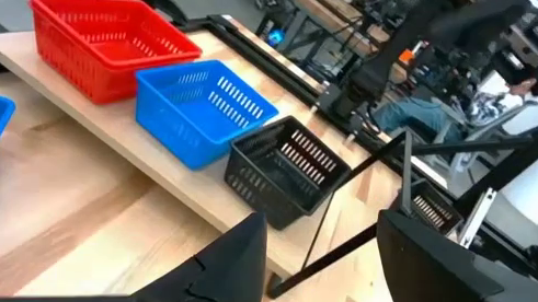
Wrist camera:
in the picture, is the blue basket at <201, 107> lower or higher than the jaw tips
higher
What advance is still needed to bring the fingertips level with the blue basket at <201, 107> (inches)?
14.7
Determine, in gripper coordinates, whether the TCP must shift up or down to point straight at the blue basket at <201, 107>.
down
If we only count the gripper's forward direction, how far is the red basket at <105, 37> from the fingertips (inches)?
14.6
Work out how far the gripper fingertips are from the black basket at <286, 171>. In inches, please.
15.3
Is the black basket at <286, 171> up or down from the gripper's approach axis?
down
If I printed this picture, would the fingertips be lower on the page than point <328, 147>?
yes
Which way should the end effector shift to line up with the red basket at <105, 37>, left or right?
left
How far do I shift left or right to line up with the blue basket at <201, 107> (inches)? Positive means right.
-5.0
